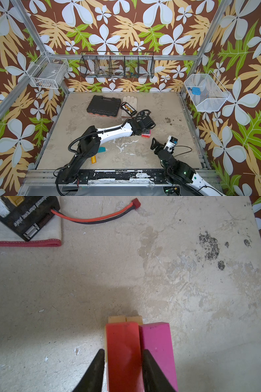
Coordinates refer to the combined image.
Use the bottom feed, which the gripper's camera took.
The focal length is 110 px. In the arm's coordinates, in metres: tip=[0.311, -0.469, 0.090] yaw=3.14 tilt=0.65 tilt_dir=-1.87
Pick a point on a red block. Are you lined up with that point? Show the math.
Red block: pixel (122, 332)
Spot straight below the gripper: (122, 357)
Gap right in the image ≈ 0.000 m
Gap up in the image ≈ 0.020 m
Image right, in the arm's axes = (cos(yaw), sin(yaw)) = (cos(3.14), sin(3.14)) = (-1.000, 0.002)
Image up, in the arm's axes = (-sin(yaw), cos(yaw)) = (-0.002, -1.000)
Move = gap right × image right + gap up × image up = 0.000 × (-1.000, 0.002) + 0.020 × (-0.002, -1.000) = (0.000, -0.020) m
Goal = tip + move = (0.311, -0.469) + (0.000, -0.020) = (0.311, -0.489) m
Length of the move = √(0.000² + (-0.020)²) = 0.02000 m
Lined up (within 0.02 m)? 0.02000 ≥ 0.02, so no
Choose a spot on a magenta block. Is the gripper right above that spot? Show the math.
Magenta block: pixel (156, 341)
Spot straight below the gripper: (122, 357)
Gap right in the image ≈ 0.033 m
Gap up in the image ≈ 0.010 m
Image right, in the arm's axes = (cos(yaw), sin(yaw)) = (cos(3.14), sin(3.14)) = (-1.000, 0.002)
Image up, in the arm's axes = (-sin(yaw), cos(yaw)) = (-0.002, -1.000)
Move = gap right × image right + gap up × image up = 0.033 × (-1.000, 0.002) + 0.010 × (-0.002, -1.000) = (-0.033, -0.010) m
Goal = tip + move = (0.311, -0.469) + (-0.033, -0.010) = (0.278, -0.479) m
Length of the move = √((-0.033)² + (-0.010)²) = 0.034 m
Lined up (within 0.02 m)? 0.034 ≥ 0.02, so no
